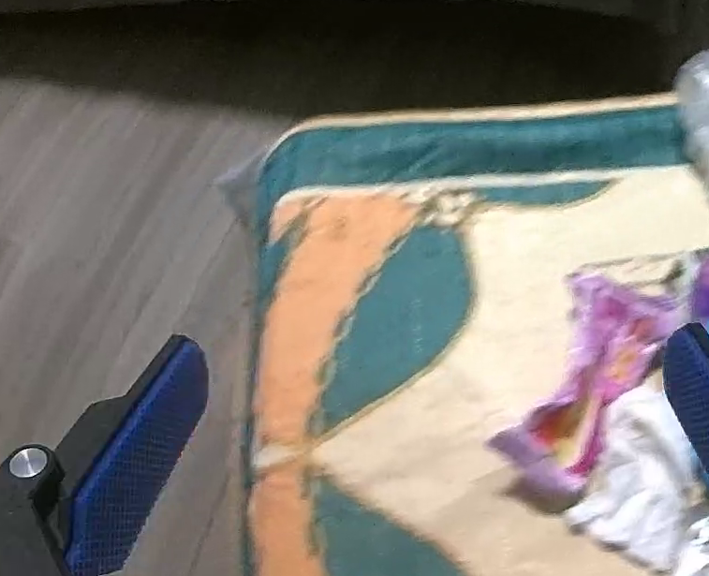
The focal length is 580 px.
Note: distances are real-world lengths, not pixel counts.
> How far are the point at x=607, y=256 and the point at x=398, y=305 from each other? Tell me briefly.
~123 mm
> How far are the point at x=661, y=226 and the point at x=415, y=443 from each other? Tell me briefly.
~194 mm
> How far are the point at x=632, y=511 and the point at x=461, y=571 from each other? Tell me briefly.
~83 mm
> I'm trying to tell which is farther from the camera, the point at x=72, y=19 or the point at x=632, y=511. Answer in a sentence.
That would be the point at x=72, y=19.
> Which object, the point at x=607, y=256 or the point at x=461, y=571, has more distance to the camera? Answer in a sentence.
The point at x=607, y=256 is farther.
> Give me the depth of the point at x=398, y=305. Tell me briefly.
Close to 316 mm.
